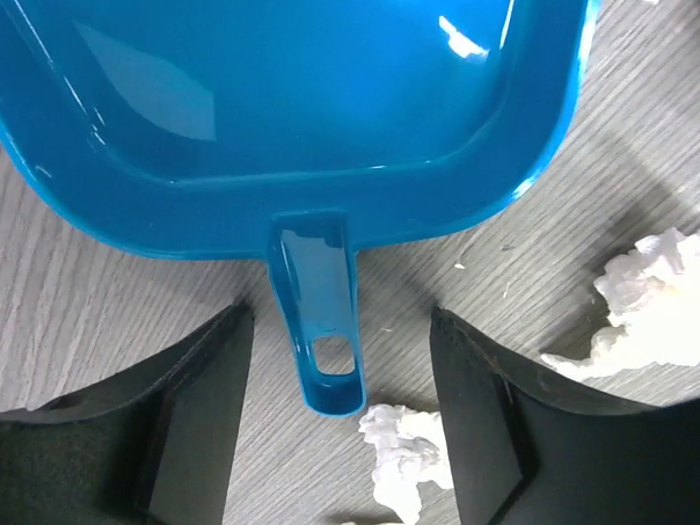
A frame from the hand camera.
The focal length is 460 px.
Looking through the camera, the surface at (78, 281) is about 14.1 cm away.
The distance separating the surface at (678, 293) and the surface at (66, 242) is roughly 17.2 cm.
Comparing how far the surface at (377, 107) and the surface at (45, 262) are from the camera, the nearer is the surface at (377, 107).
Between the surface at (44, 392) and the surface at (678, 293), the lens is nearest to the surface at (678, 293).
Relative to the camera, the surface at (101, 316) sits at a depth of 15.0 cm.
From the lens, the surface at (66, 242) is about 13.2 cm away.
